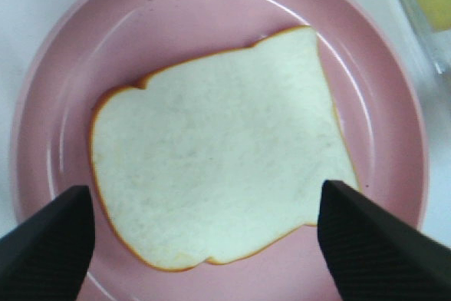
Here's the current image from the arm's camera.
gripper aim correction toward the plate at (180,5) (inches; positive means right and down):
(-0.4, -2.1)
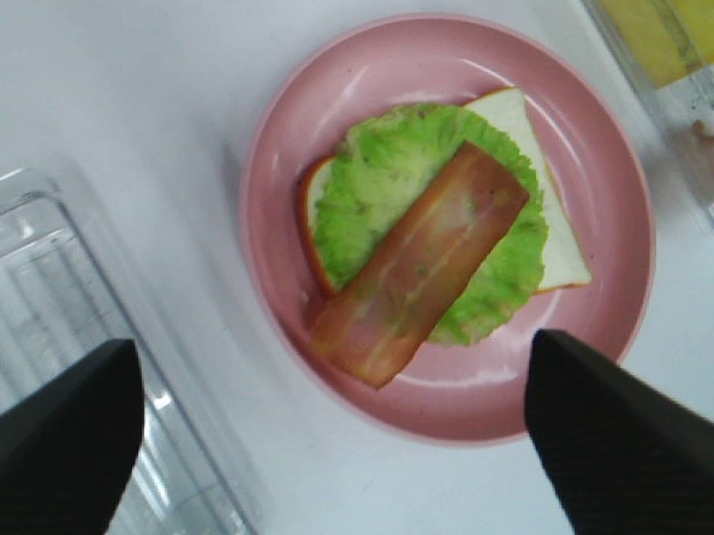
gripper aim correction toward the plate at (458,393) (inches; positive means right and down):
(2.5, 4.4)
